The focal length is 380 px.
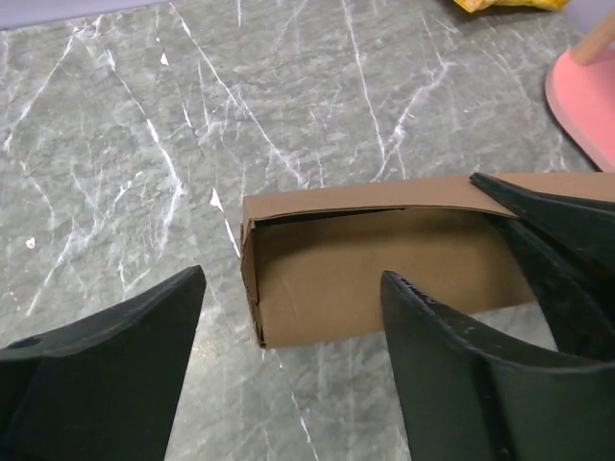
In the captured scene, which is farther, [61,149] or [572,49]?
[572,49]

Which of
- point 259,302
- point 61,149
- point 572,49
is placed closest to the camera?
point 259,302

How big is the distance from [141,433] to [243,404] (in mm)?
258

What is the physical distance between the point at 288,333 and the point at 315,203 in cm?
6.4

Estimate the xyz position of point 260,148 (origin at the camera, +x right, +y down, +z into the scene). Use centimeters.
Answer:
(-5.1, -9.5, 42.2)

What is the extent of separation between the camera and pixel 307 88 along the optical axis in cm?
45.9

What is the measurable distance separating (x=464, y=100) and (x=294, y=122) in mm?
229

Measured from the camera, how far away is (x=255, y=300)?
0.594 ft

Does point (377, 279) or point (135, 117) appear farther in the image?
point (135, 117)

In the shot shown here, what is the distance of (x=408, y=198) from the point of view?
0.17 metres

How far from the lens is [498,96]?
0.50 metres

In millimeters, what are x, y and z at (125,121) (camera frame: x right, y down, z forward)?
(-199, -123, 411)

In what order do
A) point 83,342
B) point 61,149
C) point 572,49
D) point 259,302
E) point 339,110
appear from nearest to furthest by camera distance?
point 83,342
point 259,302
point 61,149
point 339,110
point 572,49

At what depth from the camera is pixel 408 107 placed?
18.52 inches

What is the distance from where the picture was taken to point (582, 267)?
0.439 feet

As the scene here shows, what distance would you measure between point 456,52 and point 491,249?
420mm

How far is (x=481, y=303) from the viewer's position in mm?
197

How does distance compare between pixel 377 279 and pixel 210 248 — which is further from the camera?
pixel 210 248

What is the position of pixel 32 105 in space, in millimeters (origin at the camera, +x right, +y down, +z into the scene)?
(-297, -139, 404)

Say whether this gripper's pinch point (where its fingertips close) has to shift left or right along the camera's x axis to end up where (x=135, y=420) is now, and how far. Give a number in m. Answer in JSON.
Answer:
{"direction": "left", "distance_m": 0.035}

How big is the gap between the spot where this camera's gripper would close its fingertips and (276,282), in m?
0.04

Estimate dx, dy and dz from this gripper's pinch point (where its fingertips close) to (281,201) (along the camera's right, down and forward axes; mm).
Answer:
(-5, -32, 18)

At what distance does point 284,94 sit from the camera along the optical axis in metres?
0.45

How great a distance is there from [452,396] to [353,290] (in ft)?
0.37

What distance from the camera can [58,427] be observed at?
65 mm

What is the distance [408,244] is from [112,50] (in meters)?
0.43

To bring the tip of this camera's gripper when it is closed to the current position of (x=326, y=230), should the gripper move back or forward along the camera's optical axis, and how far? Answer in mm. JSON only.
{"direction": "forward", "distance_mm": 42}
